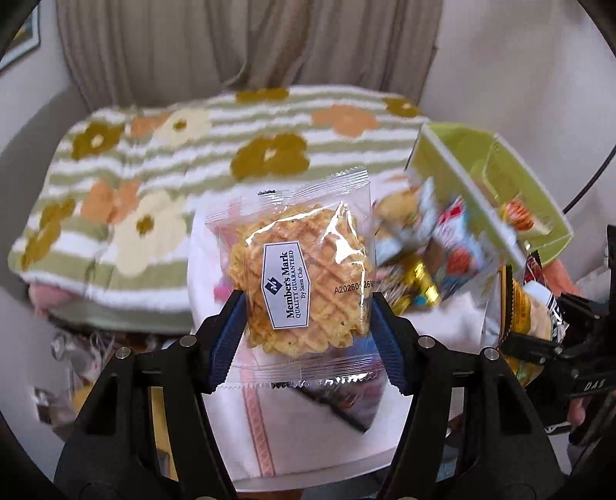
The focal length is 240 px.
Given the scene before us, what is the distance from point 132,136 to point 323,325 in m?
1.22

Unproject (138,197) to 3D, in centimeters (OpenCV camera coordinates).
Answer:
(-57.4, -13.1, 64.2)

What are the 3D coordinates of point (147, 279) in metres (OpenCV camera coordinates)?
(-0.410, 0.110, 0.496)

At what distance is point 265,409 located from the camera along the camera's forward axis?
0.22m

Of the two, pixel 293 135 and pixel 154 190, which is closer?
pixel 154 190

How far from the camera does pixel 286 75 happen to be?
1129 millimetres

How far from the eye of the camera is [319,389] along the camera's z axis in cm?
23.1

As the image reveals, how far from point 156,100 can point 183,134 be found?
591 mm

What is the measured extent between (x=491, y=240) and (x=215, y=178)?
73.7 centimetres

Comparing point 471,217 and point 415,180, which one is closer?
point 471,217

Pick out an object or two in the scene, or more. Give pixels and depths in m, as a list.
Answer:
- white cloth-covered bench (443, 319): 0.298 m

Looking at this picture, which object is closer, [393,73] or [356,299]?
[356,299]

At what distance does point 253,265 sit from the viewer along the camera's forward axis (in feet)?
0.38

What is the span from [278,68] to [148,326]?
4.449ft

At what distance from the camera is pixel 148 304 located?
0.48m

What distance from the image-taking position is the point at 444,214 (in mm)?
287

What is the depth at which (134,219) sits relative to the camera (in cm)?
58.5

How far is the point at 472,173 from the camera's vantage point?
1.565ft
